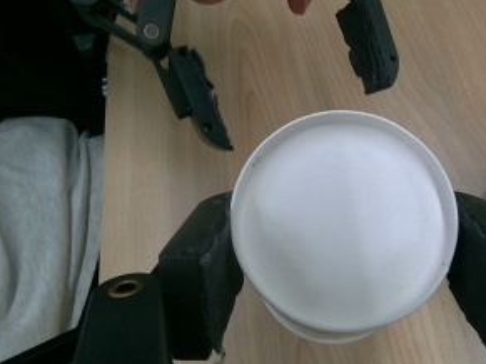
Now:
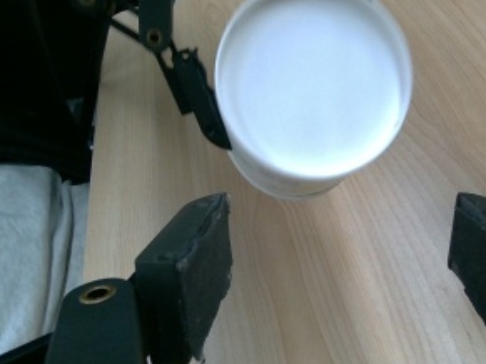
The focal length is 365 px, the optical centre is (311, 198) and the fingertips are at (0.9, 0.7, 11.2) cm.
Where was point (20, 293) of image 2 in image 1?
[45, 248]
